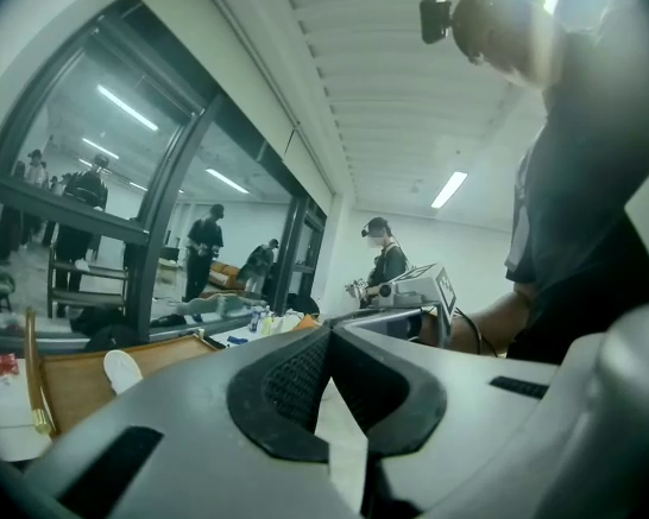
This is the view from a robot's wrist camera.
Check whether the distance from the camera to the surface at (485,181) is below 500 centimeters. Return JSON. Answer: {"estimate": true}
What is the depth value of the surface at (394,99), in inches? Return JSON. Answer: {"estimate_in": 53.7}
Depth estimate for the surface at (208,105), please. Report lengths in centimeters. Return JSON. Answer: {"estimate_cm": 76.4}
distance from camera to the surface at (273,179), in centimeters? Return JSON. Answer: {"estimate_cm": 206.2}
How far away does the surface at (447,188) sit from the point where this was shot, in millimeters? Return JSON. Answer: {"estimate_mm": 2125}
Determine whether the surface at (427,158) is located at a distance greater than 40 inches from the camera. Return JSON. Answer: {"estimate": true}
